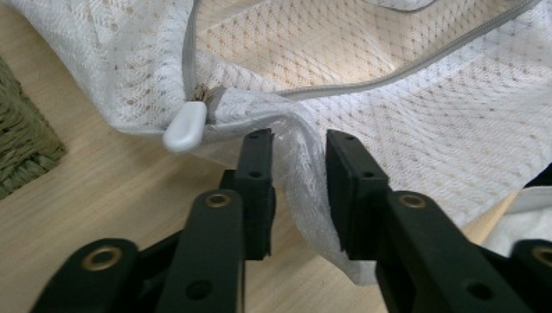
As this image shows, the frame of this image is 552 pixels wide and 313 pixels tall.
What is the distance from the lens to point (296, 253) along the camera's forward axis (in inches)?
4.98

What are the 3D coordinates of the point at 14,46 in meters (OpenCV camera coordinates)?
(-0.109, -0.046, 0.125)

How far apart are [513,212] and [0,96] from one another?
0.799 feet

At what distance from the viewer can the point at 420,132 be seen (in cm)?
15.5

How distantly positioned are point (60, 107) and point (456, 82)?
20.0 cm

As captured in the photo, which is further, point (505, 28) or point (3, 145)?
point (505, 28)

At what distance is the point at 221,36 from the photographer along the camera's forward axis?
0.472 ft

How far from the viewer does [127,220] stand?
4.52 inches

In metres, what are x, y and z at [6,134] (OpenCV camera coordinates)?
(-0.078, -0.006, 0.087)

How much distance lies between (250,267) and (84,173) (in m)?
0.075

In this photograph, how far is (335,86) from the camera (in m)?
0.153

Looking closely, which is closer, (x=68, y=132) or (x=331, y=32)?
(x=68, y=132)

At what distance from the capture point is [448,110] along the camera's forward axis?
0.164 metres

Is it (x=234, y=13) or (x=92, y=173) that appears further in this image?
(x=234, y=13)

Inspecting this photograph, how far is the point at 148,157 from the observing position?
12.4 cm

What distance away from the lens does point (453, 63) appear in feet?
0.575

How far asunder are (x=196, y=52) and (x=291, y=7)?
0.062 meters

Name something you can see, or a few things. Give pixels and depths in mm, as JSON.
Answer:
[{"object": "grey zipper", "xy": [403, 74], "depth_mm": 167}]
